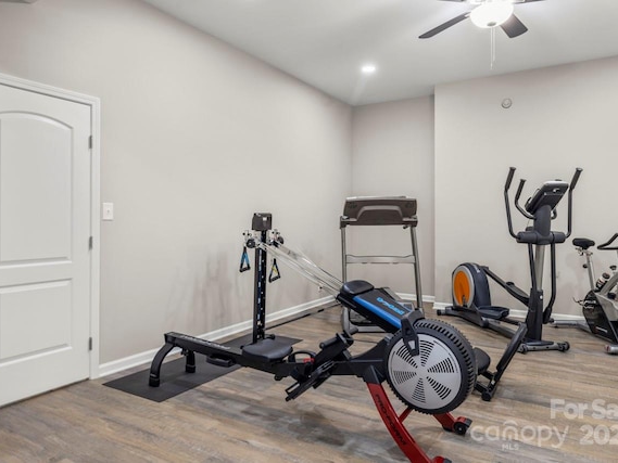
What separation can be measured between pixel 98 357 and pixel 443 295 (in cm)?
407

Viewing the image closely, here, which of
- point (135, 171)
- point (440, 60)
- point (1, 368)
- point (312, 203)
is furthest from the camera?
point (312, 203)

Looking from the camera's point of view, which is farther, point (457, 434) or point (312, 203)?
point (312, 203)

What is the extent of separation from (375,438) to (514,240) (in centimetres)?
372

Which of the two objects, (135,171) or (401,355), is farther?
(135,171)

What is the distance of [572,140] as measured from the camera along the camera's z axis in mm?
4797

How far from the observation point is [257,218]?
366cm

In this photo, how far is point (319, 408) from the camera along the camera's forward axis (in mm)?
2603

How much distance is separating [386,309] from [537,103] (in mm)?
4103

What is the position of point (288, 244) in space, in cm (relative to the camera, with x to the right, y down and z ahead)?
(-25, 16, 518)

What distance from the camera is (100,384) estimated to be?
9.80 ft

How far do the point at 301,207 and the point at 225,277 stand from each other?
1590mm

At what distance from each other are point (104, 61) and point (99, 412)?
2435mm

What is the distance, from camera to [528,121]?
5017 millimetres

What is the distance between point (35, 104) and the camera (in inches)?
108

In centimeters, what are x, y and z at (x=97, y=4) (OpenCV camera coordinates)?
(-153, -164, 309)

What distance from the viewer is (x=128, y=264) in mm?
3335

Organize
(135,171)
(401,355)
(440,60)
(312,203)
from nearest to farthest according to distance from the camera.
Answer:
(401,355)
(135,171)
(440,60)
(312,203)

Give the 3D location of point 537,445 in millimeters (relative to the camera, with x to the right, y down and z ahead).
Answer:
(1170, 1097, 2155)

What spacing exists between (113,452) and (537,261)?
365cm

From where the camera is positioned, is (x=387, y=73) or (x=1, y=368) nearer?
(x=1, y=368)

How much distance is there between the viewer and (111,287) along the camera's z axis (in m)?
3.21

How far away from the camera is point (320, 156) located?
5822 mm
